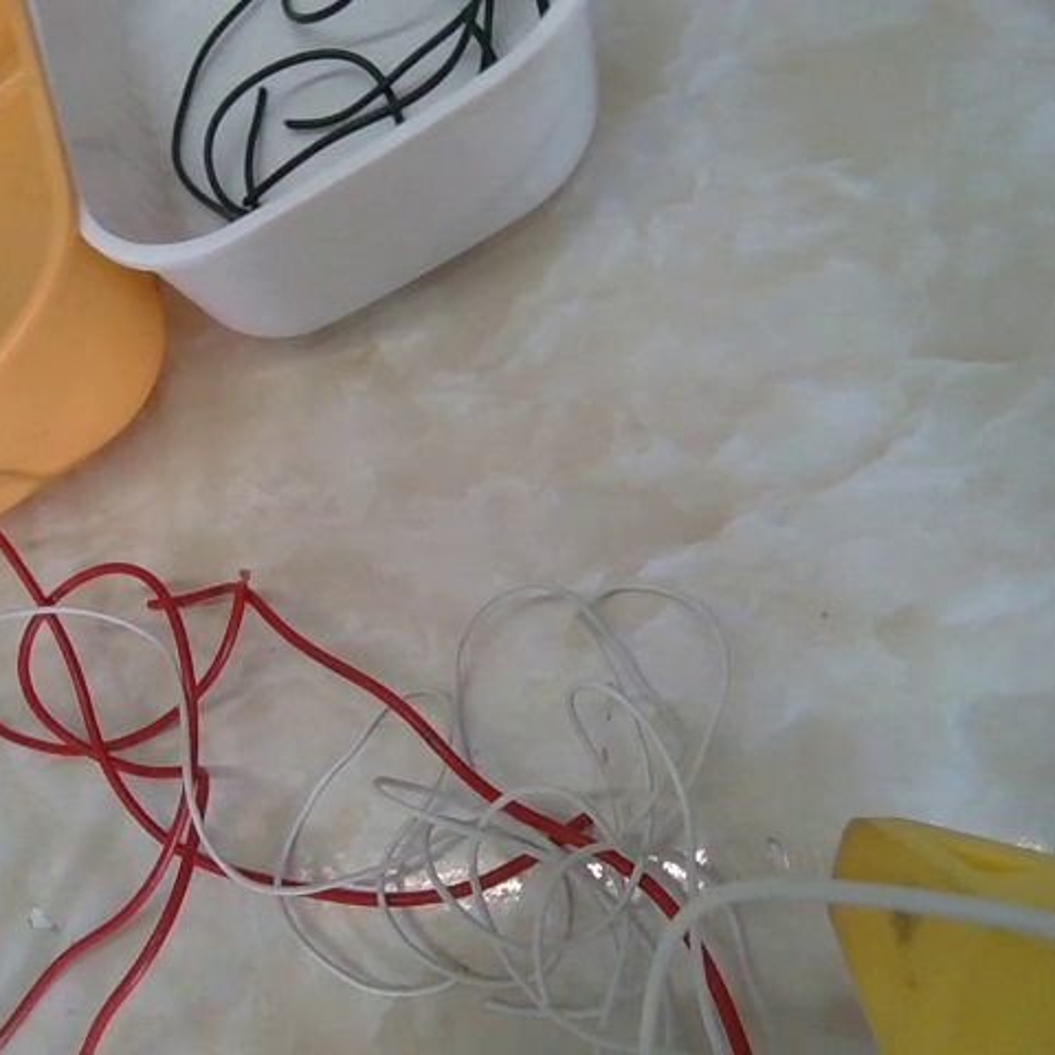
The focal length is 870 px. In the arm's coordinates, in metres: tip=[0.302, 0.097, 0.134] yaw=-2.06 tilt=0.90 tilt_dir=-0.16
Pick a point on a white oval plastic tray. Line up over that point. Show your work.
White oval plastic tray: pixel (398, 198)
Where the gripper would land: (606, 873)
Error right in the picture ≈ -0.030 m
Error up in the picture ≈ 0.165 m
Picture right, in the arm's axes = (cos(yaw), sin(yaw)) = (cos(-2.06), sin(-2.06)) = (-0.470, -0.883)
Picture up, in the arm's axes = (-sin(yaw), cos(yaw)) = (0.883, -0.470)
Move = error right × picture right + error up × picture up = -0.030 × (-0.470, -0.883) + 0.165 × (0.883, -0.470) = (0.160, -0.051) m
Target = tip + move = (0.302, 0.097) + (0.160, -0.051) = (0.462, 0.046) m
Distance to move = √(0.160² + (-0.051)²) = 0.168 m
Lined up already (within 0.02 m)? 0.168 ≥ 0.02, so no
